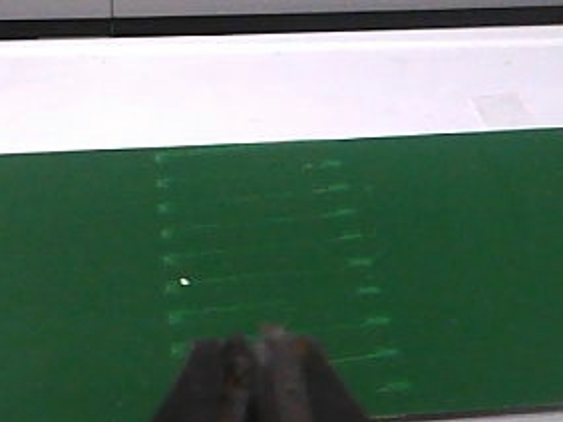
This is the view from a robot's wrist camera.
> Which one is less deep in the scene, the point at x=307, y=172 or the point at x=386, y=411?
The point at x=386, y=411.
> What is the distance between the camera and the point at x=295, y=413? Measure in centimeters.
9.6 cm.
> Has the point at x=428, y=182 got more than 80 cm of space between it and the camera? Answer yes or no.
No.
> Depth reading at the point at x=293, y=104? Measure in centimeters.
56.8 cm.
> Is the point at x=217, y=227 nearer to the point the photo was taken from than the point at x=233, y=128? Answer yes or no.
Yes.
